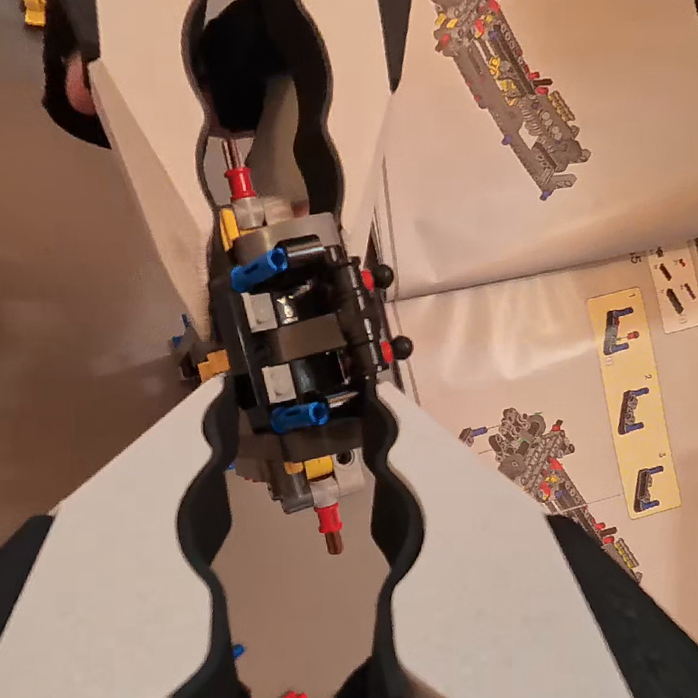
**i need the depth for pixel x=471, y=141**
386 mm

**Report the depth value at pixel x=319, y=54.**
175 mm

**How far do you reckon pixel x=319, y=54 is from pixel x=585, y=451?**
288 mm

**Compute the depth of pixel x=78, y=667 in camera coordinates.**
65 mm

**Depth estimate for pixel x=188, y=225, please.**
152 mm

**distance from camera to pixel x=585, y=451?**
384 mm

